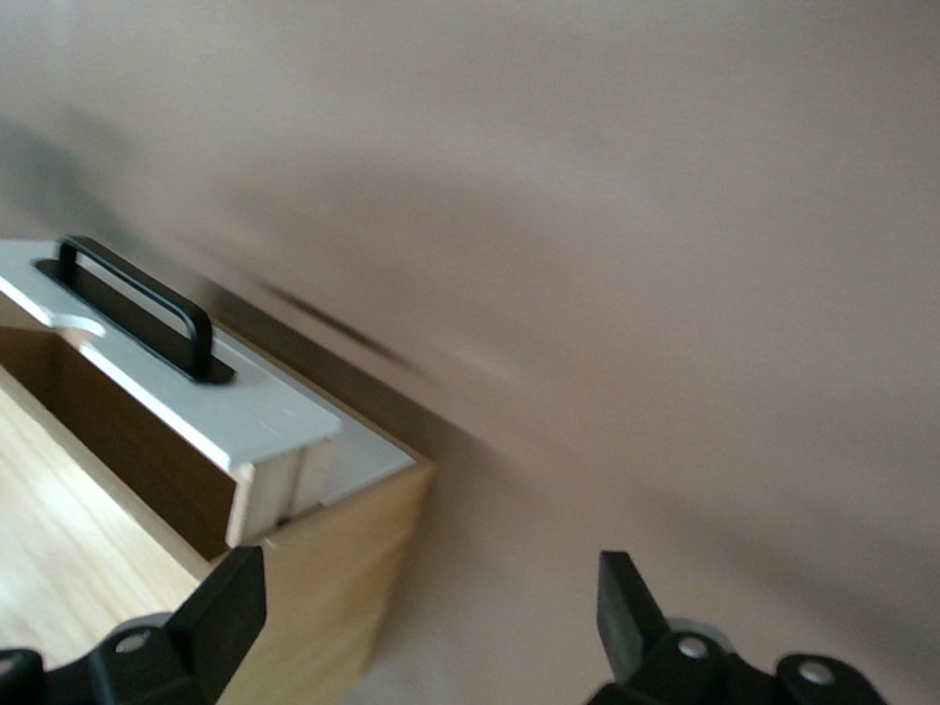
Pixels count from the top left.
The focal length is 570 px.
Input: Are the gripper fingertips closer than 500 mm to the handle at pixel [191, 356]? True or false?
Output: true
